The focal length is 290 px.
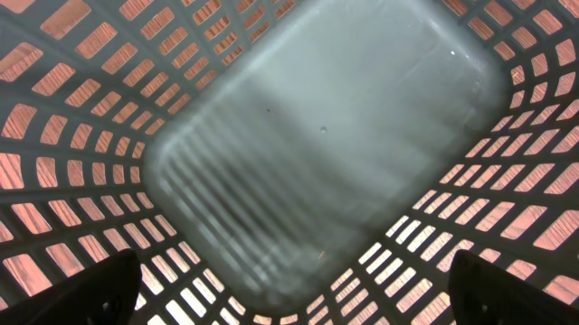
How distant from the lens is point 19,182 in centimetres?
19.0

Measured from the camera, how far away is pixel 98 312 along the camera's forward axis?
0.077m

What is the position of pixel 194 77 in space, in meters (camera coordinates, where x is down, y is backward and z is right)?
(-0.083, -0.280, -0.092)

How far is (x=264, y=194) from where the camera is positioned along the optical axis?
0.299 meters

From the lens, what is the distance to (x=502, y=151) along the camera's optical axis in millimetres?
250

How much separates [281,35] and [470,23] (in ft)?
0.623

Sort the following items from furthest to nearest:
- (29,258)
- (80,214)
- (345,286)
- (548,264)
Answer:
1. (345,286)
2. (80,214)
3. (29,258)
4. (548,264)

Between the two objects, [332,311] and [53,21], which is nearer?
[53,21]

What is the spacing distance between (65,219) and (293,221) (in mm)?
185

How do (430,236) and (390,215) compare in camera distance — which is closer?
(430,236)

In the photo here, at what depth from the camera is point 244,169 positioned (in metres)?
0.302

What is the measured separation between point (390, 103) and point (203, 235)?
9.27 inches

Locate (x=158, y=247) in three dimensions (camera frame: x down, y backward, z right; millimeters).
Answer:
(72, -248, -112)

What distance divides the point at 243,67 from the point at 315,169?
0.426 ft

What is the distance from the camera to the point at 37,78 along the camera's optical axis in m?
0.184

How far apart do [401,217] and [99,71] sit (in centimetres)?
28.6

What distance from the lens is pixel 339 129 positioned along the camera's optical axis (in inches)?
11.95

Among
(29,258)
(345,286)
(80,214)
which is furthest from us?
(345,286)

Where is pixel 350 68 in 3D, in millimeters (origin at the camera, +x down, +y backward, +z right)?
(-101, -309, 63)

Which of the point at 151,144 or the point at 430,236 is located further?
the point at 151,144

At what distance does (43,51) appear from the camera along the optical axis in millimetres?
178

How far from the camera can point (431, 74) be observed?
307mm

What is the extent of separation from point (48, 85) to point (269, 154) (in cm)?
18.2
